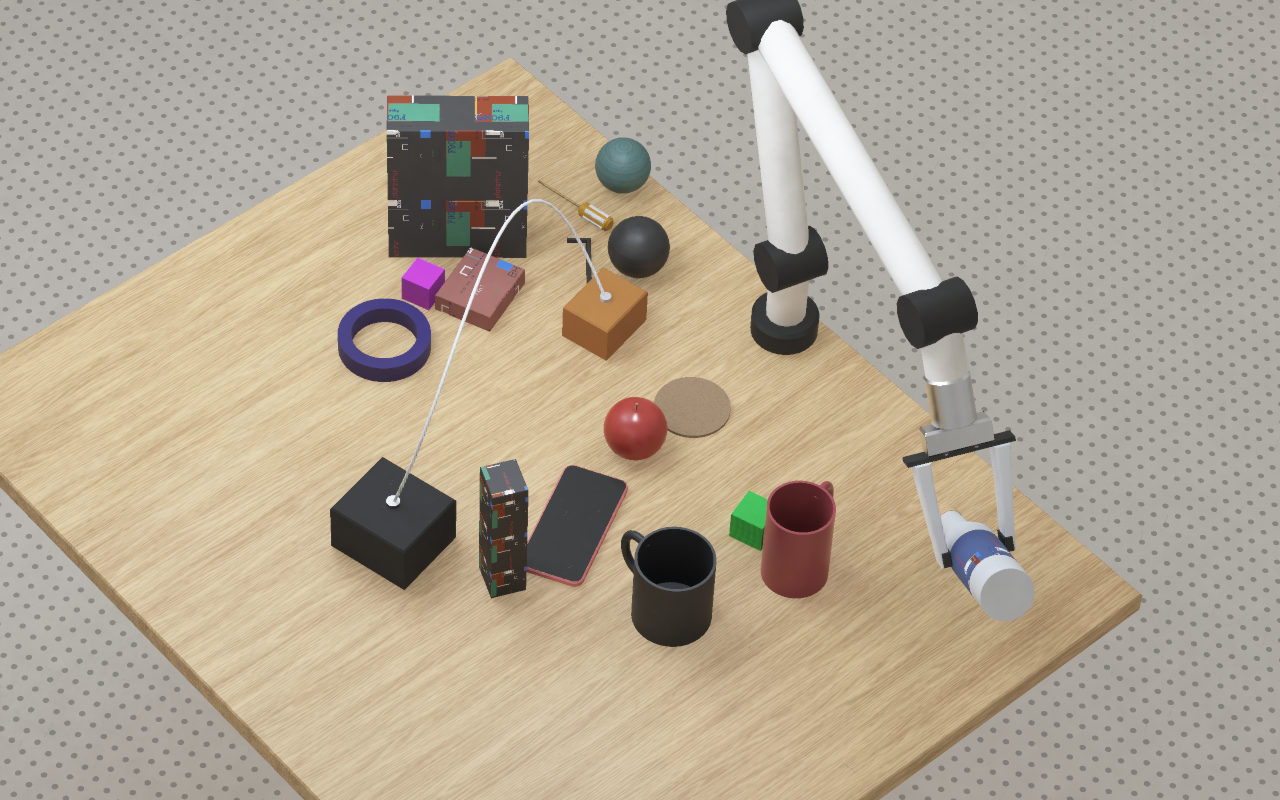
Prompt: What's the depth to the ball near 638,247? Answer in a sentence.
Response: In camera coordinates, the ball near 638,247 has a depth of 15.0 feet.

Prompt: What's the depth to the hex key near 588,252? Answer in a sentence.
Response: In camera coordinates, the hex key near 588,252 has a depth of 15.2 feet.

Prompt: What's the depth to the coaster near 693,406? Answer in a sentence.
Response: In camera coordinates, the coaster near 693,406 has a depth of 14.8 feet.

